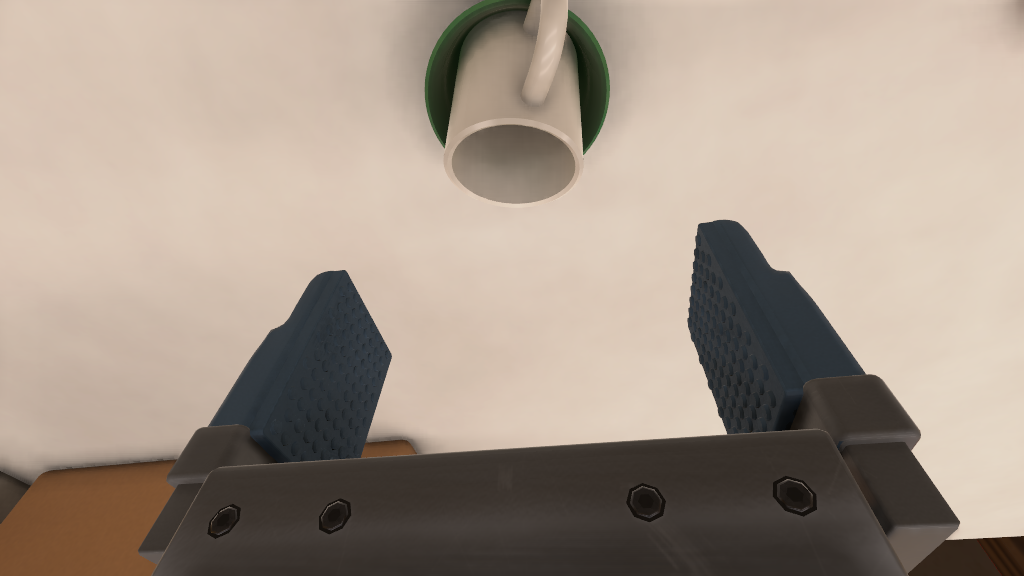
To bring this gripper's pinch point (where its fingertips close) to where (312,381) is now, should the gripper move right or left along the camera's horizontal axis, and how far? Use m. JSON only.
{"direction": "left", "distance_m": 0.050}

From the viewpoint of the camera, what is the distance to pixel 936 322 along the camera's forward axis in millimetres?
426

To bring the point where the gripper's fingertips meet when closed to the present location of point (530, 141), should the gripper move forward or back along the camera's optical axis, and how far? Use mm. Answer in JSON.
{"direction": "forward", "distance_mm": 136}

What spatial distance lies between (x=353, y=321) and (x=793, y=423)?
0.107 meters

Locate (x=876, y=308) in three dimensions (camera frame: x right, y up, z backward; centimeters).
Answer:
(33.8, -1.9, -41.4)

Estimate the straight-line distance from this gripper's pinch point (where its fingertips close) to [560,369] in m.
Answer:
0.359

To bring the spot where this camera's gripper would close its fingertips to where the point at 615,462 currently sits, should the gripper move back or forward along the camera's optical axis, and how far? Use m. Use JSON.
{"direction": "back", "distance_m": 0.069}

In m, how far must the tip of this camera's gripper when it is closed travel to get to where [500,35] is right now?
0.151

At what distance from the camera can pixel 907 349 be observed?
0.453m

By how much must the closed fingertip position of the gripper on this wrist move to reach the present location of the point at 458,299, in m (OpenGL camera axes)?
(-0.052, -0.007, -0.276)

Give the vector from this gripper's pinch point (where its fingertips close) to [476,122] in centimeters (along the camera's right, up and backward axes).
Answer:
(-1.9, 7.6, -6.5)

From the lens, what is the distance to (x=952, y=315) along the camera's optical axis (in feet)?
1.377

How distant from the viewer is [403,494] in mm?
64

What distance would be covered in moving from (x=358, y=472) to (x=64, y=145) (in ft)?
1.290

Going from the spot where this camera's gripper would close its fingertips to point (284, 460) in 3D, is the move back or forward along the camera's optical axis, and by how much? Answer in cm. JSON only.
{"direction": "back", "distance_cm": 3.8}

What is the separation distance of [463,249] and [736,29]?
0.769 feet

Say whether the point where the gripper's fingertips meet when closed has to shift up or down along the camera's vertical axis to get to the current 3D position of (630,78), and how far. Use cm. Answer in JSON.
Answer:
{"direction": "up", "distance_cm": 13.3}

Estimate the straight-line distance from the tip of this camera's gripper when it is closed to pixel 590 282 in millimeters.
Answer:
269

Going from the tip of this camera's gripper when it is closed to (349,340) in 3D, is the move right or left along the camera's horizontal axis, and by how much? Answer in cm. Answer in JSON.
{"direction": "left", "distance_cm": 4.8}

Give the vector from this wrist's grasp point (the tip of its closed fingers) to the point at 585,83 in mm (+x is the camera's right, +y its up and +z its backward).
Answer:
(39, 121, -127)
